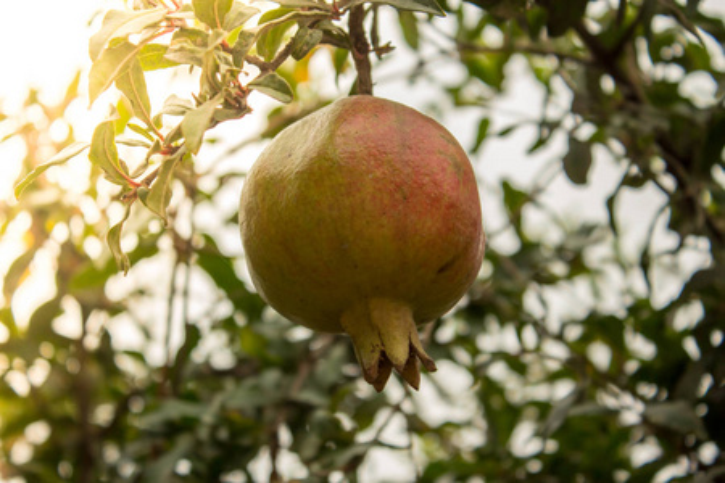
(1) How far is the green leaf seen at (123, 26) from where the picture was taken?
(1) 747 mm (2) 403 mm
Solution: 2
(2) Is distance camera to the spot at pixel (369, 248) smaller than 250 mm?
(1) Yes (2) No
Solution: 2
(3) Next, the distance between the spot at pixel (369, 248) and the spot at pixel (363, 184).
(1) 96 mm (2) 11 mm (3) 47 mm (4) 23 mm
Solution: 4
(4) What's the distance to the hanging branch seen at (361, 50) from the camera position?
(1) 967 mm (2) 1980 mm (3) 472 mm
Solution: 3
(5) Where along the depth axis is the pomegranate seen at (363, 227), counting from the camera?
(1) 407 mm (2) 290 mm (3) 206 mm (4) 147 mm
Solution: 1
